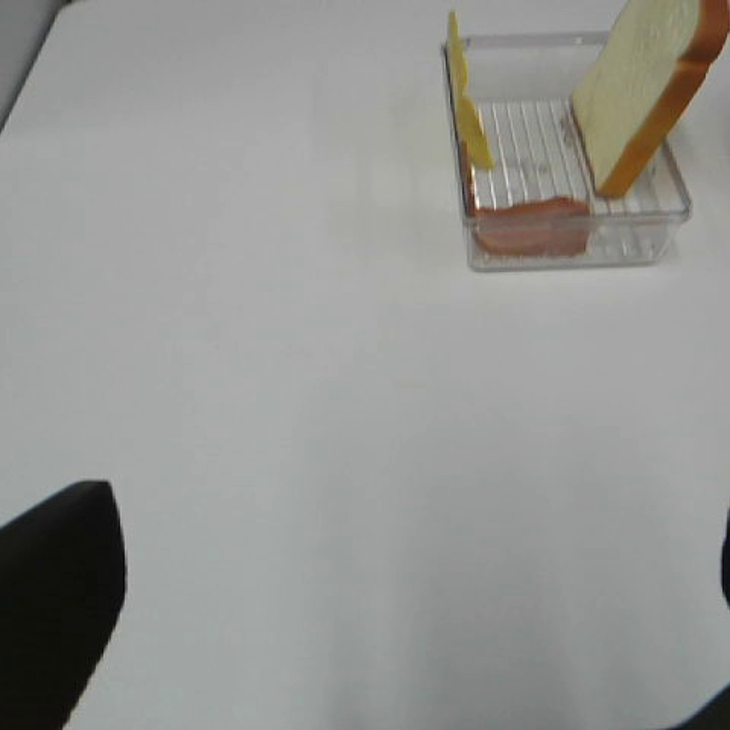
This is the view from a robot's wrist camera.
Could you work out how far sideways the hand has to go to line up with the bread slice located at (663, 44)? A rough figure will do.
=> Around 15 cm right.
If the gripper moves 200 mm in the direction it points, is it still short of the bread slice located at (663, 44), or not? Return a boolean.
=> true
